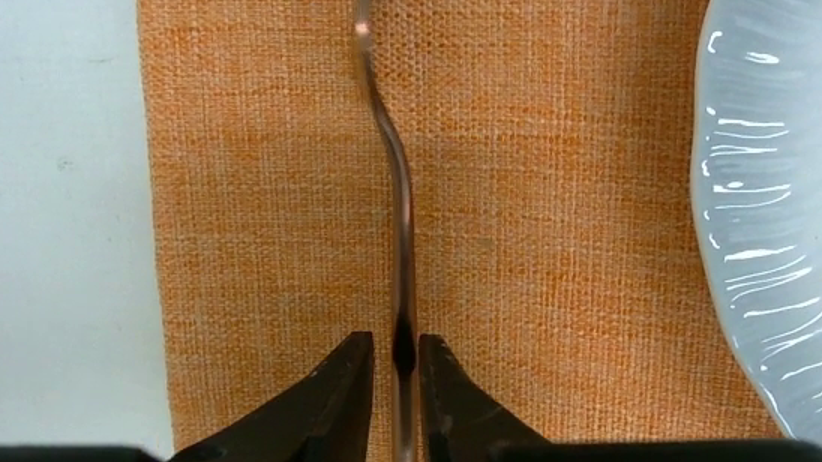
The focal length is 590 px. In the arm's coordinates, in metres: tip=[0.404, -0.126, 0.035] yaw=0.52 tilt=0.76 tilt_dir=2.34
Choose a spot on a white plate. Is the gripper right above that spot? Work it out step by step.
White plate: at (798, 153)
Spot straight below the gripper: (414, 332)
Gap right in the image: about 0.080 m
Gap up in the image: about 0.044 m
Image right, in the arm's axes = (cos(yaw), sin(yaw)) = (cos(0.52), sin(0.52)) = (0.868, 0.497)
Image up, in the arm's axes = (-sin(yaw), cos(yaw)) = (-0.497, 0.868)
Move = gap right * image right + gap up * image up = 0.080 * (0.868, 0.497) + 0.044 * (-0.497, 0.868) = (0.048, 0.078) m
New position = tip + move = (0.404, -0.126) + (0.048, 0.078) = (0.452, -0.048) m
Distance to move = sqrt(0.048^2 + 0.078^2) = 0.092 m
Lined up (within 0.02 m)? 0.092 >= 0.02, so no
